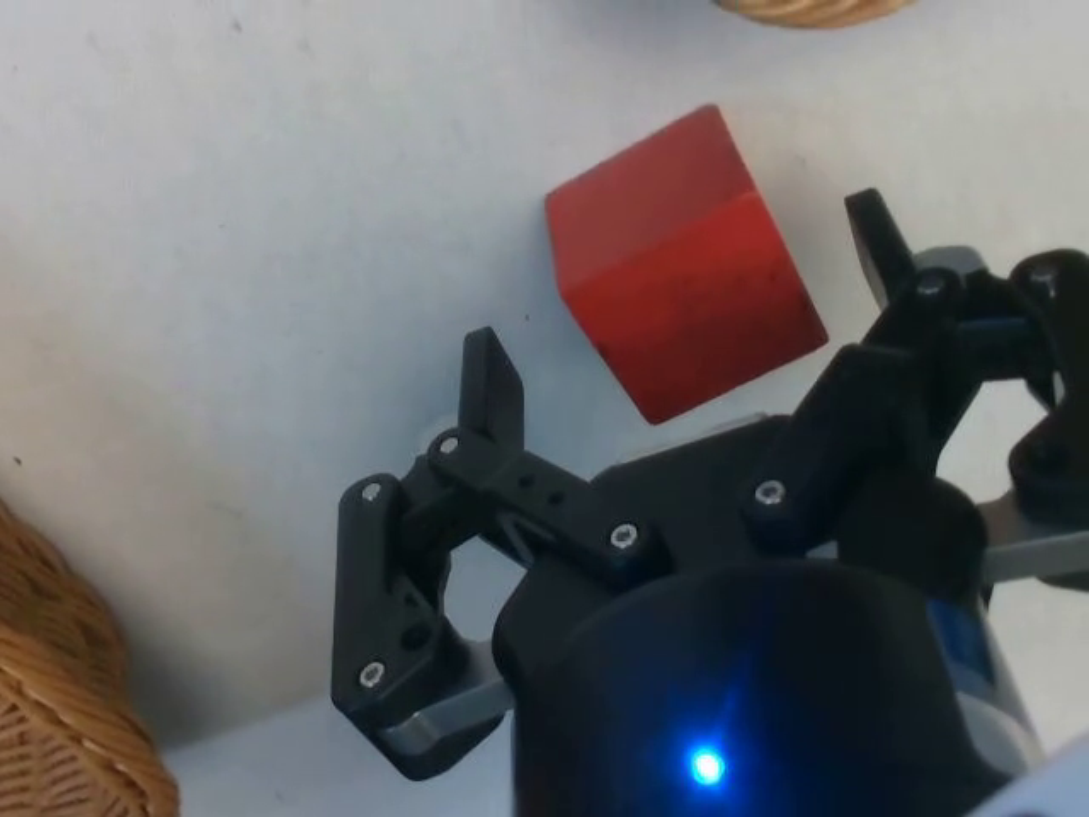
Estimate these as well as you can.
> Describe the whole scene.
A black two-fingered robot gripper with a glowing blue light is open over a pale surface, with a red block just in front of its fingers. Part of a brown woven basket shows at the lower left, and the edge of another woven item is visible at the top. The rest of the surface is mostly bare, with a few small dark specks.
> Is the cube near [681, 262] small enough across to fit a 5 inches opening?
yes
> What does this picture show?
It shows an open black robot gripper reaching toward a red block on a pale surface, with wicker items partly visible at the edges.
